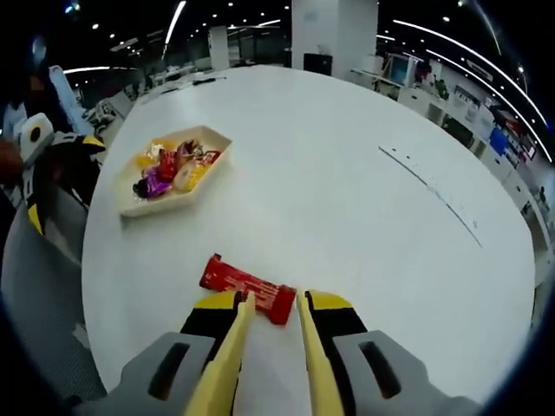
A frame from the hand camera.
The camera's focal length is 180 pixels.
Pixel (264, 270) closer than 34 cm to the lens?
Yes.
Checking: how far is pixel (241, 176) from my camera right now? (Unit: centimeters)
I'd say 25.6 cm.
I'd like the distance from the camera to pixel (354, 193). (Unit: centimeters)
The depth is 23.1 cm.
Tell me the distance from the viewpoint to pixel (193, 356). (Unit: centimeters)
Approximately 4.6 cm.
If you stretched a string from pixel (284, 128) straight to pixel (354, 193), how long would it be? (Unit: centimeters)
My estimate is 21.0 cm.
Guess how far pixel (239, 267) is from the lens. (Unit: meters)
That's 0.172 m.
